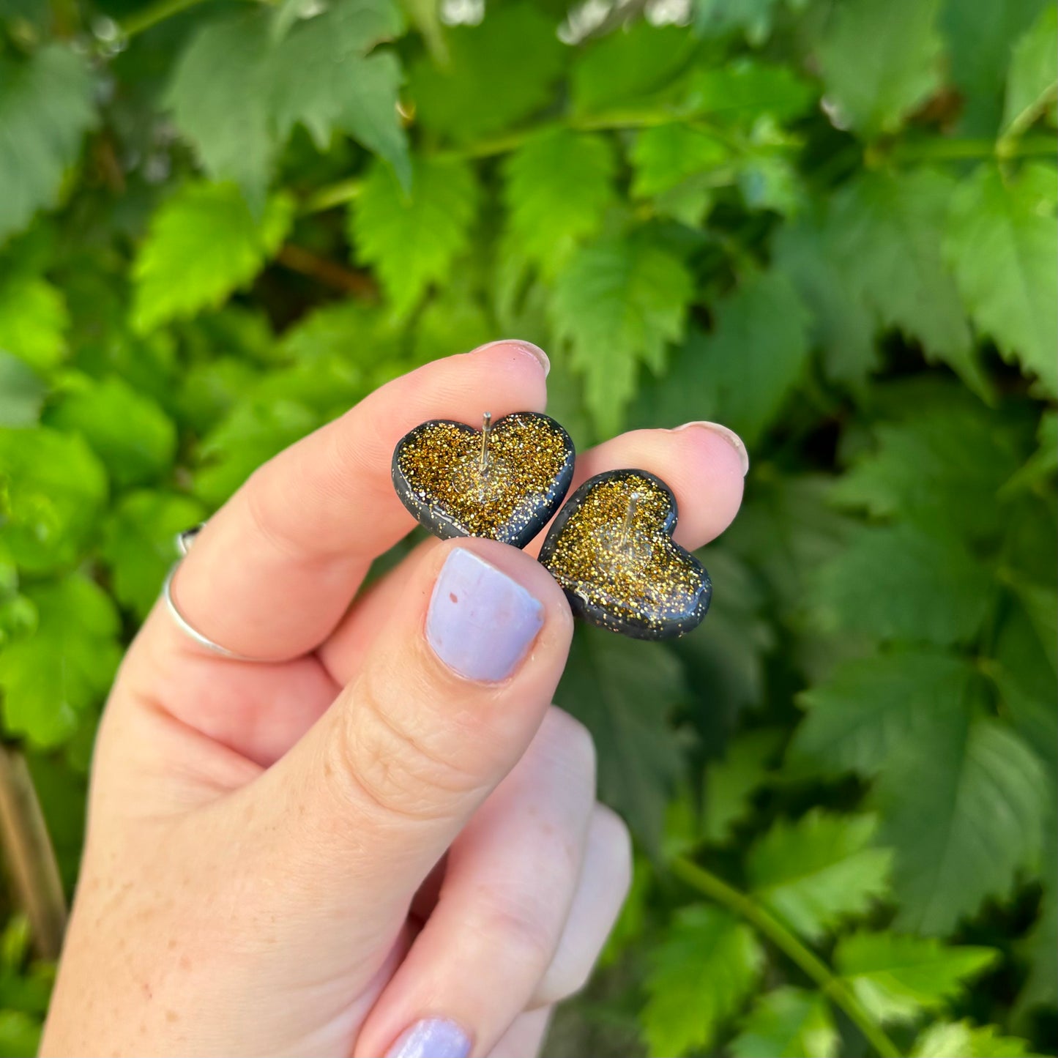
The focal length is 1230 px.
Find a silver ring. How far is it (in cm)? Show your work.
Position in the image: (175, 610)
Edges: (177, 534), (213, 653)
Apparent size = √((213 - 177)² + (653 - 534)²) = 124 px
Real size ≈ 1.6 cm
Distance from the camera = focal length × real size / apparent size = 1230 × 1.6 / 124 = 15.9 cm
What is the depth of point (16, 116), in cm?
17.0
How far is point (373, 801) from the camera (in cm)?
11.9
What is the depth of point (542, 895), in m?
0.146
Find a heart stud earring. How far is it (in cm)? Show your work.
Position in the image: (485, 475)
Edges: (392, 479), (572, 471)
Apparent size = √((572 - 392)² + (479 - 471)²) = 180 px
Real size ≈ 1.9 cm
Distance from the camera = focal length × real size / apparent size = 1230 × 1.9 / 180 = 13.0 cm
